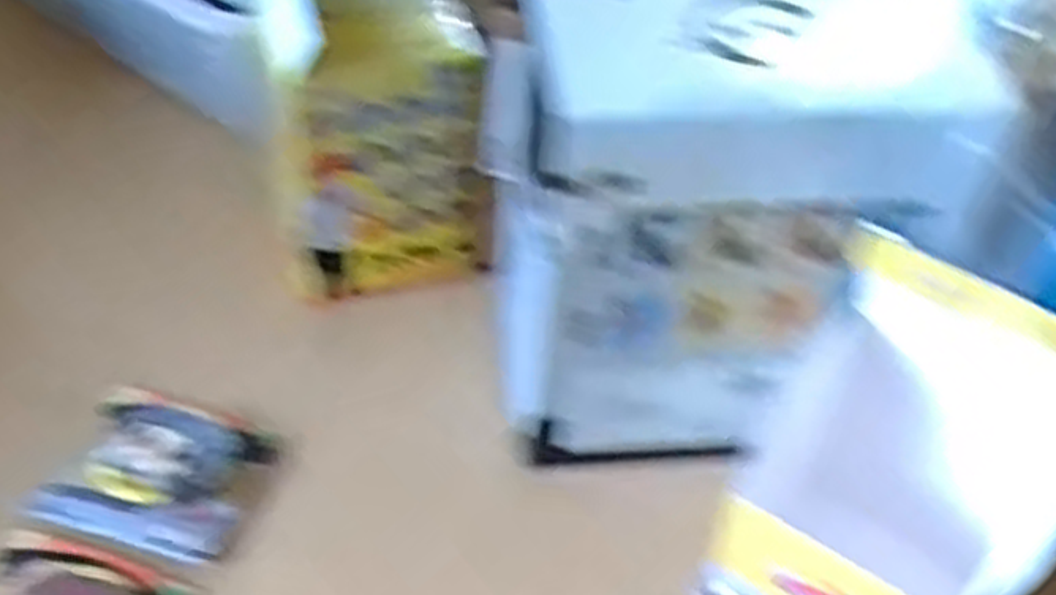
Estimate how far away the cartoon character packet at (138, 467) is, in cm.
53.6
